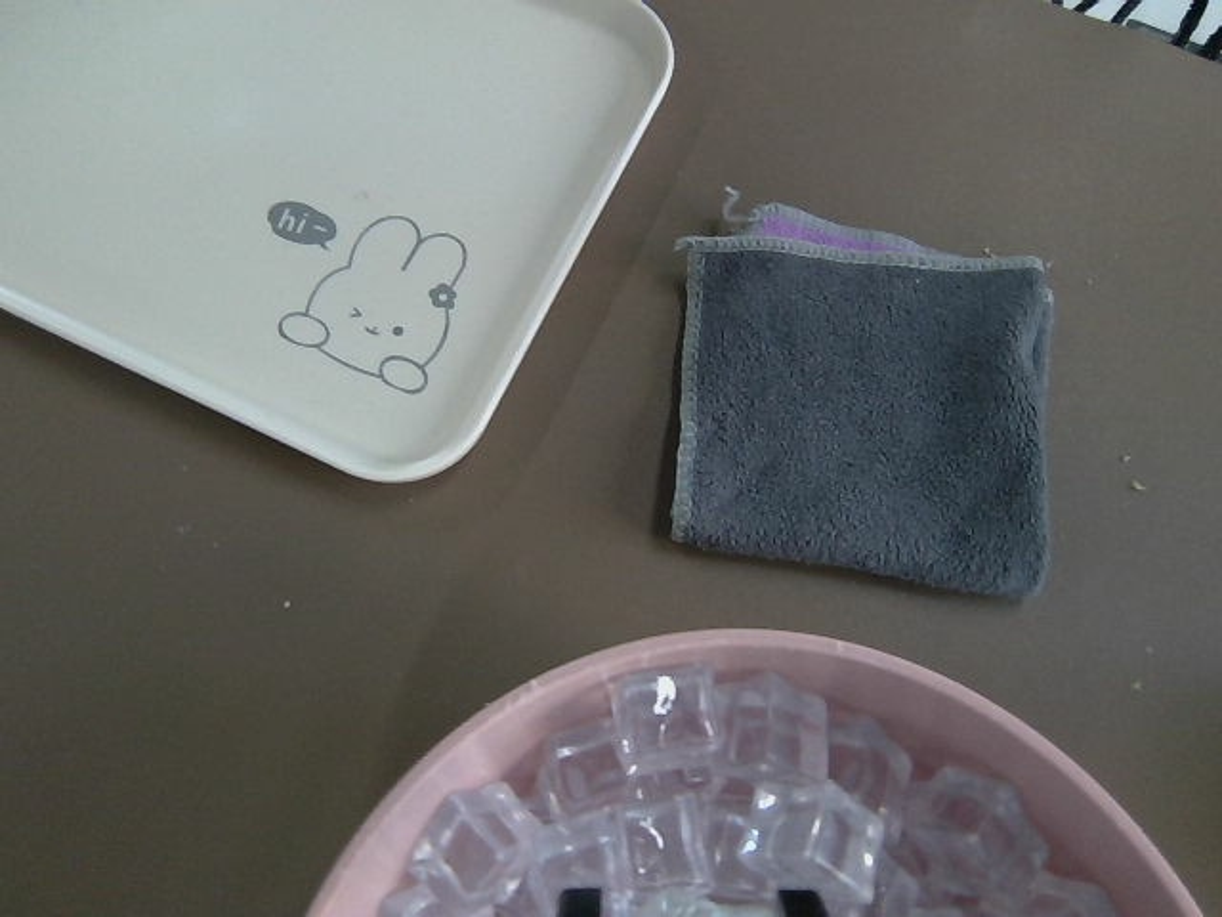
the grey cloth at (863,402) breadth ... 12.0 cm
